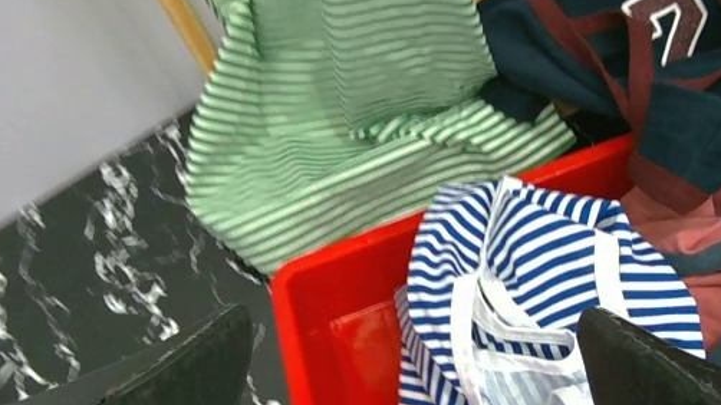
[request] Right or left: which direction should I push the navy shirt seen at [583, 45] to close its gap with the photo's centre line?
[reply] left
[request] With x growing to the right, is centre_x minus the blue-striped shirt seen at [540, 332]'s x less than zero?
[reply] yes
